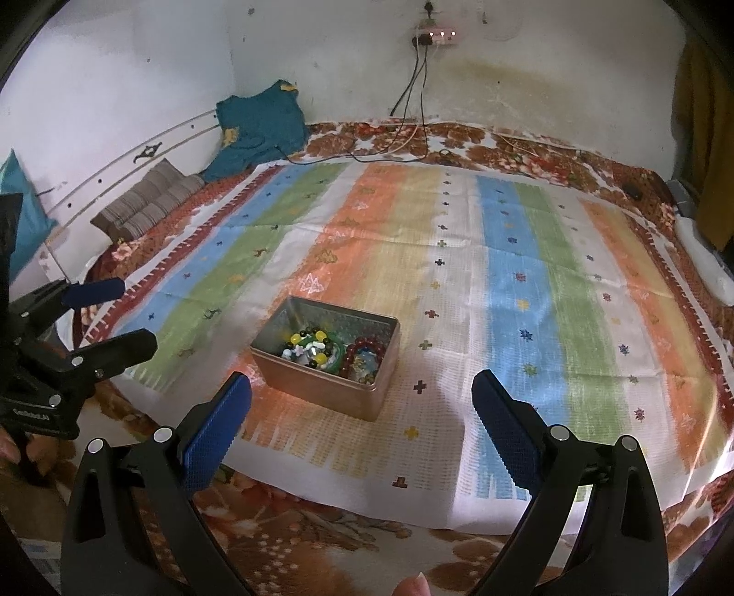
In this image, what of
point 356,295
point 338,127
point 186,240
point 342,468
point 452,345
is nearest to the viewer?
point 342,468

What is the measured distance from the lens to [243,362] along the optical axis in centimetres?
32.7

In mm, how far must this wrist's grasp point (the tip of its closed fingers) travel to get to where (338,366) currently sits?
196

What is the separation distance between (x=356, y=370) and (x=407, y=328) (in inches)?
3.58

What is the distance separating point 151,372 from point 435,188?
0.706 metres

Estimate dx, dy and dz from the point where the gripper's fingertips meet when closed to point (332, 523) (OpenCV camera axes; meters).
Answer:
(-0.028, 0.143, 0.043)

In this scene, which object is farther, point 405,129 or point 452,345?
point 405,129

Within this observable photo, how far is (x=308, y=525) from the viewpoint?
167 millimetres

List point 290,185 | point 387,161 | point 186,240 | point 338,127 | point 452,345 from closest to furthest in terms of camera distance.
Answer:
point 452,345
point 186,240
point 290,185
point 387,161
point 338,127

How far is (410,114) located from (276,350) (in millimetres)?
1075

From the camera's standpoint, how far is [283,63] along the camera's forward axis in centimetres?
90.6

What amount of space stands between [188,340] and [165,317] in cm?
9.0

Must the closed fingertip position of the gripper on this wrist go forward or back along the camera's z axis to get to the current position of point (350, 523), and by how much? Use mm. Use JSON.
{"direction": "forward", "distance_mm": 46}

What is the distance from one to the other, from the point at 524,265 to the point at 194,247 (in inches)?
26.59

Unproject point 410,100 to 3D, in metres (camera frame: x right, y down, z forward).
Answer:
(0.178, -0.798, 0.918)

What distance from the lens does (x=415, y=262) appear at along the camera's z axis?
1.494 feet

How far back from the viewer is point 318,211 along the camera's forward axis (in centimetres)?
59.9

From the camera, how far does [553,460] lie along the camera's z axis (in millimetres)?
56

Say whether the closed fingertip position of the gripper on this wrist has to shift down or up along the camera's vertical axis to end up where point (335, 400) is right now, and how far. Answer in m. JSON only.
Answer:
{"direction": "down", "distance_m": 0.063}

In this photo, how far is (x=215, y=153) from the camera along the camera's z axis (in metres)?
1.016

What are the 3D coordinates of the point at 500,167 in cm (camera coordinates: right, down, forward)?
(43.2, -42.6, 76.2)

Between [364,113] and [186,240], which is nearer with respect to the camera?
[186,240]

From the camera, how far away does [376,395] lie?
0.812 feet

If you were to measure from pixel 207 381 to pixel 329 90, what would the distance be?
1.210 metres

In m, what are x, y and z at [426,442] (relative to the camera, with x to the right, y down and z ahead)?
(0.058, 0.138, 0.244)

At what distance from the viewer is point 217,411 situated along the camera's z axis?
8.0 centimetres
